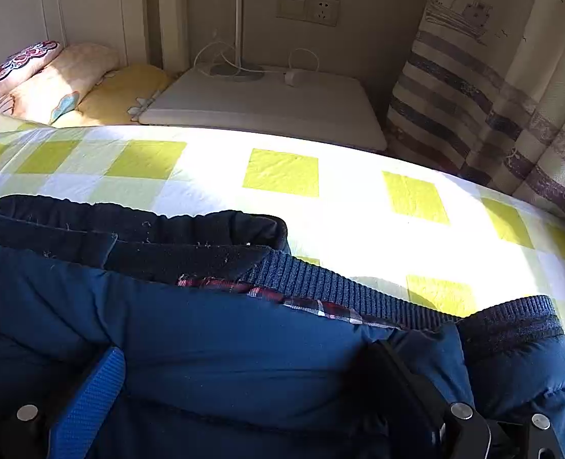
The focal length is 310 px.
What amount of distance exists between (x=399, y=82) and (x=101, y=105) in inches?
28.38

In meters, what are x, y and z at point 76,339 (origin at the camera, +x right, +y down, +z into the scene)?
(-0.078, 0.040, 0.095)

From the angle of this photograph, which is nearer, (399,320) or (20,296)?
(20,296)

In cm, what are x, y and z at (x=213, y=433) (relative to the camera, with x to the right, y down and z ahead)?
(-2.3, 7.1, 9.2)

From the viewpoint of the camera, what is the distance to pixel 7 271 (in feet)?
0.322

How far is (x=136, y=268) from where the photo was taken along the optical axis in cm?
12.5

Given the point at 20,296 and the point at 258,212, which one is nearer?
the point at 20,296

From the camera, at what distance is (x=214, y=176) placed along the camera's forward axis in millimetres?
234

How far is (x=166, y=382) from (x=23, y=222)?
0.427 feet

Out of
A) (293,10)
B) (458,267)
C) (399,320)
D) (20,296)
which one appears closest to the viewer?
(20,296)

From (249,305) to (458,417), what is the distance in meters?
0.078

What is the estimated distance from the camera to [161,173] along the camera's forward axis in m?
0.231

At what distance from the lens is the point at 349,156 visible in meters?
0.277

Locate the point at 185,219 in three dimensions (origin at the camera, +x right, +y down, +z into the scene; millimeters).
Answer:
(-56, -7, 178)

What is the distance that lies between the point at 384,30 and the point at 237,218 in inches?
35.40

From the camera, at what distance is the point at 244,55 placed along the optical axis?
0.859 metres

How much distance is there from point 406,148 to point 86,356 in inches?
28.19

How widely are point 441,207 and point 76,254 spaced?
0.883 feet

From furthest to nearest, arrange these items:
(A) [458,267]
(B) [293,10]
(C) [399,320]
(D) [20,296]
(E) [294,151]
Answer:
1. (B) [293,10]
2. (E) [294,151]
3. (A) [458,267]
4. (C) [399,320]
5. (D) [20,296]

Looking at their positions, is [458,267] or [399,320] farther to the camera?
[458,267]

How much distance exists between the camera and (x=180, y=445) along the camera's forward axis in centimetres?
8.6

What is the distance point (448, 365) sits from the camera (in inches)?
4.14

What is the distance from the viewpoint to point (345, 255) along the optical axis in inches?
7.73
